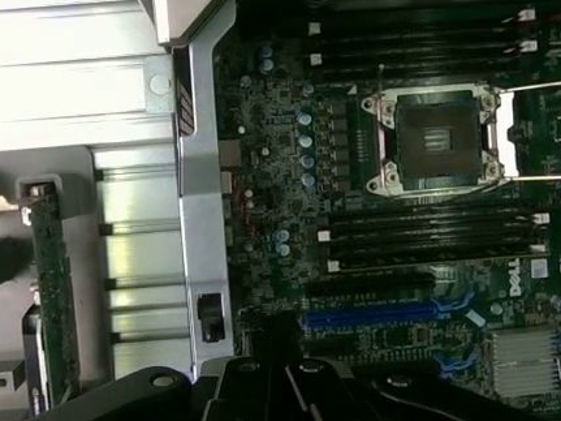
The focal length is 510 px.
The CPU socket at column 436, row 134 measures 0.079 m across.
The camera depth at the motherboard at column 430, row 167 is 0.354 m.
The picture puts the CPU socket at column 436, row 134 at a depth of 0.354 m.
